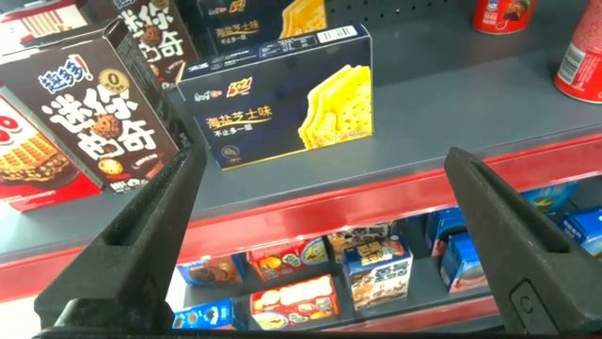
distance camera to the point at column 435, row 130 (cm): 30.8
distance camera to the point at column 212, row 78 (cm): 25.3
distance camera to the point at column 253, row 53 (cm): 25.9
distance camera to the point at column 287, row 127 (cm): 29.5
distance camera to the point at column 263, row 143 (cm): 30.5
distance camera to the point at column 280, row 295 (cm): 56.1
